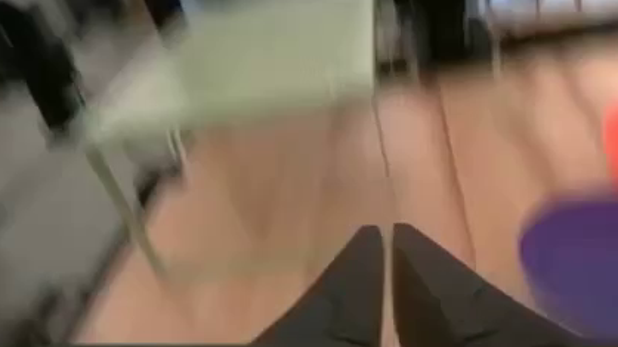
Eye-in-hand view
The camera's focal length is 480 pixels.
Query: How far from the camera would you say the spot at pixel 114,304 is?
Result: 441 mm.
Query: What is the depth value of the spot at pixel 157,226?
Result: 523 mm.
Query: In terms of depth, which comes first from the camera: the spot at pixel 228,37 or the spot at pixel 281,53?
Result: The spot at pixel 281,53.
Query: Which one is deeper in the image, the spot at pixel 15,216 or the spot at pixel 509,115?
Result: The spot at pixel 15,216.
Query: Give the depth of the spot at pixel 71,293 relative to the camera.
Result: 448 mm.
